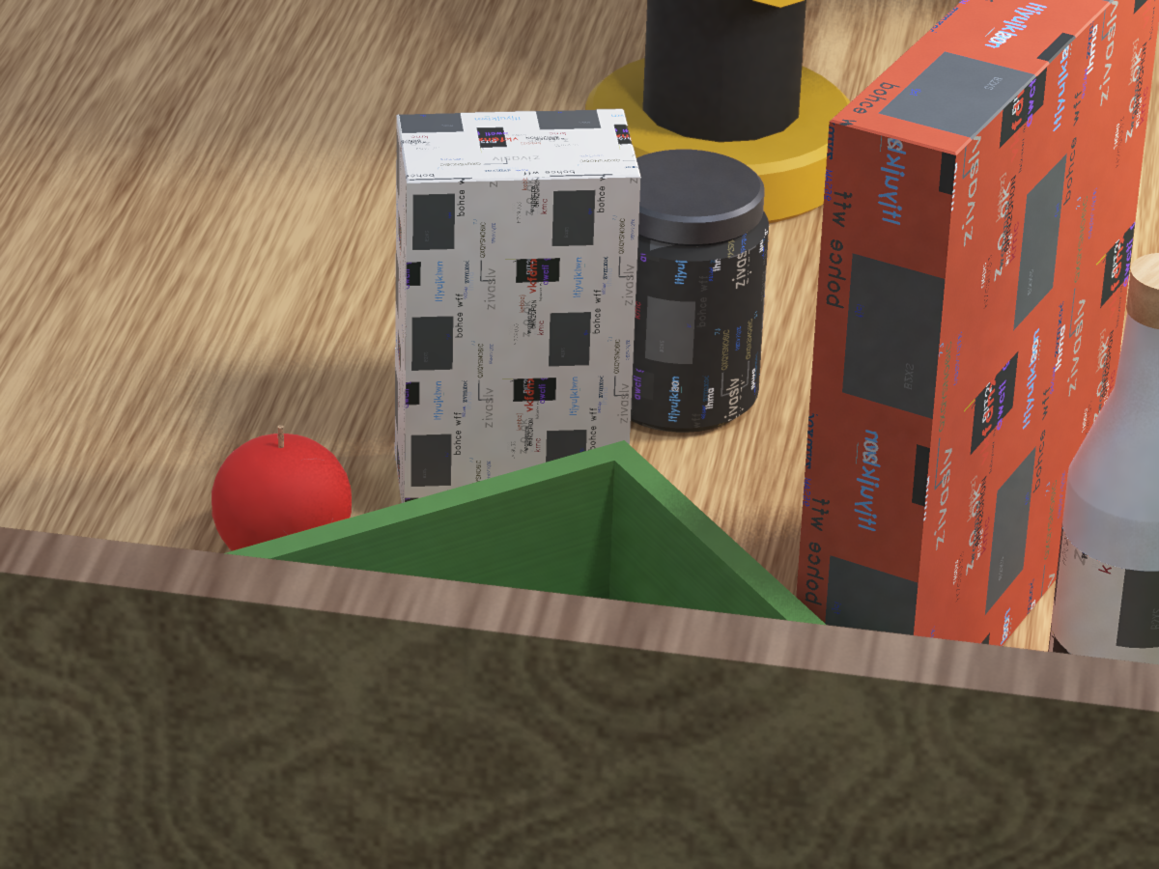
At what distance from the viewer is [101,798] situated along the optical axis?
102.8 centimetres

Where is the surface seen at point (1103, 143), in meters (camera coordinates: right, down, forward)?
(0.214, -0.119, 1.618)

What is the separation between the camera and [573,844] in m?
1.010

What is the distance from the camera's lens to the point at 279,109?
2.095m

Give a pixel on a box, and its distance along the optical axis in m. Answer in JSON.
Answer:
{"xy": [511, 291], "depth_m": 1.695}

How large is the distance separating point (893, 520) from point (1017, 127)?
16.2 cm

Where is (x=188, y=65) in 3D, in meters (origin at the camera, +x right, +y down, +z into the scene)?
(-0.211, -0.199, 2.137)

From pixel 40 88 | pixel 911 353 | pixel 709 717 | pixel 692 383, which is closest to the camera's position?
pixel 709 717

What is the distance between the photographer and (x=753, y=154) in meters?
1.992

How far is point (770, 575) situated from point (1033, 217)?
7.02 inches

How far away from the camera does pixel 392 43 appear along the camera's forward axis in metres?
2.166

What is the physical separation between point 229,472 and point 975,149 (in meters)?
0.392

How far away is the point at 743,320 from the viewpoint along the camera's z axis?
5.917 feet

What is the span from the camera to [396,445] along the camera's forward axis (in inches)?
70.50

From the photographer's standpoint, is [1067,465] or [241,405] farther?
[241,405]

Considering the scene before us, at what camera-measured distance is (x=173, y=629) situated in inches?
39.20

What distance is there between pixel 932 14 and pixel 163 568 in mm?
1283

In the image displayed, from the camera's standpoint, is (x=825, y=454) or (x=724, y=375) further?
(x=724, y=375)
